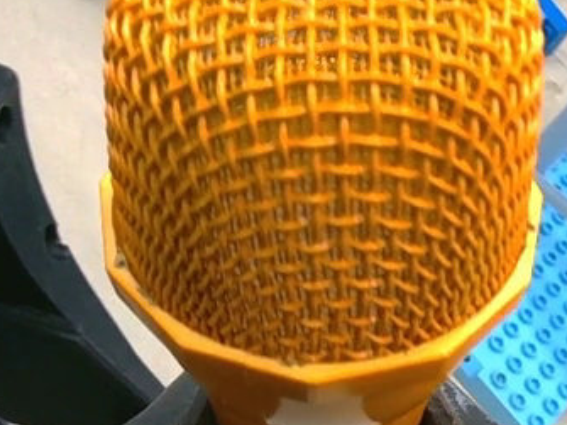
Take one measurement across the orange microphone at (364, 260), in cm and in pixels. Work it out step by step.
Physical size ≈ 5.0 cm
Edges: (106, 257), (533, 263)
Size in the image = √((533 − 106)² + (263 − 257)²) = 427 px
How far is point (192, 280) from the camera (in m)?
0.077
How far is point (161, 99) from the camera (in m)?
0.069
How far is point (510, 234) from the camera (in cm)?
8.2
